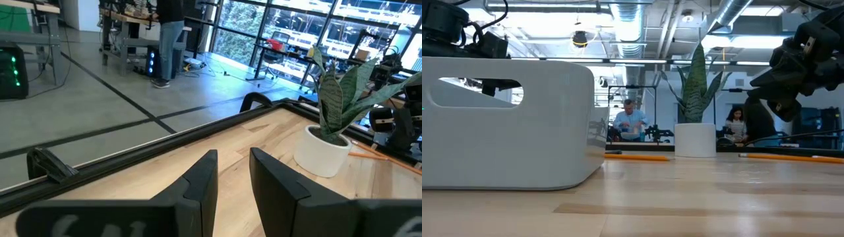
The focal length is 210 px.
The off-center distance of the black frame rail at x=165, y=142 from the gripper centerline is 10.3 centimetres left.
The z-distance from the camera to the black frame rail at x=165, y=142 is 40.8 centimetres.
